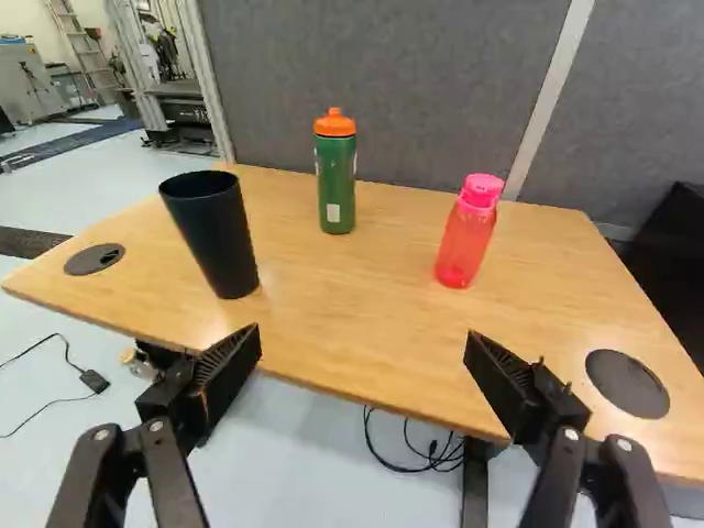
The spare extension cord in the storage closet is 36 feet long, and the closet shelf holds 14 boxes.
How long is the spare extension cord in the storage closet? 36 feet
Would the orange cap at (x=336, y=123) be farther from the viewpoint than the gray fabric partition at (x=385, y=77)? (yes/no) no
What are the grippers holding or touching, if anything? Nothing, they're empty
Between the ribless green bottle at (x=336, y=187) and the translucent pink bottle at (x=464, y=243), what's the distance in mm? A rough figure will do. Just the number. 247
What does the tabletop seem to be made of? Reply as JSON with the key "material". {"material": "wood or wood laminate"}
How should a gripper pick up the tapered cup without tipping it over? Grip both sides gently, lift straight up
